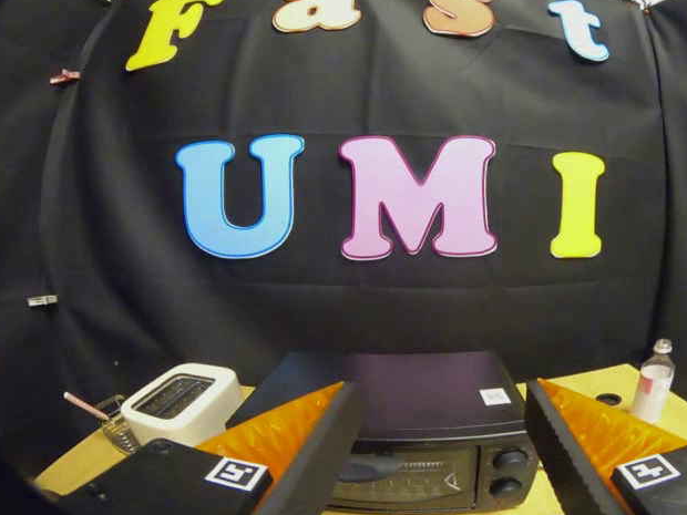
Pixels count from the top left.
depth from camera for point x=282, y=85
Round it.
79 cm.

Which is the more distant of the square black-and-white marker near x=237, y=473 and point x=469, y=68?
Point x=469, y=68.

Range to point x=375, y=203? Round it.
81 cm.

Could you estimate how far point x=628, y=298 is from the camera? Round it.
80 cm.

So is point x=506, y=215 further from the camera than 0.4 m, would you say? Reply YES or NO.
YES.

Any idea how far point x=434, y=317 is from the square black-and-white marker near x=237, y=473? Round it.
79 cm.

